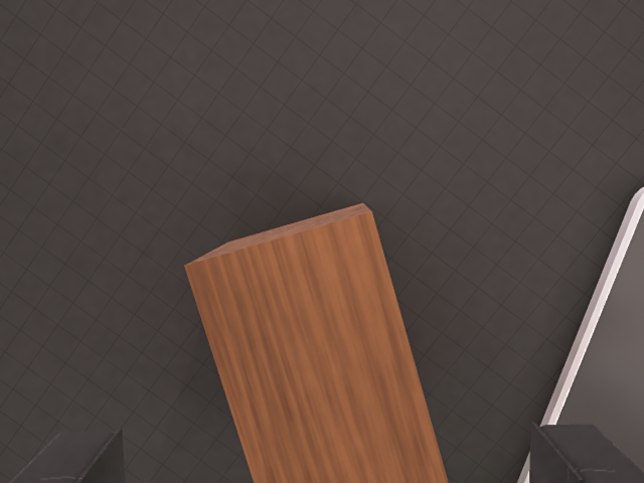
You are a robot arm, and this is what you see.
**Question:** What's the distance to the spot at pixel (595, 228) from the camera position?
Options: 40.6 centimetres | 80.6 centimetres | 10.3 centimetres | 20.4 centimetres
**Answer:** 20.4 centimetres

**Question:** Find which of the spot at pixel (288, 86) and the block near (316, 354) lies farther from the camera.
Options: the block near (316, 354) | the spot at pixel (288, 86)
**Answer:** the spot at pixel (288, 86)

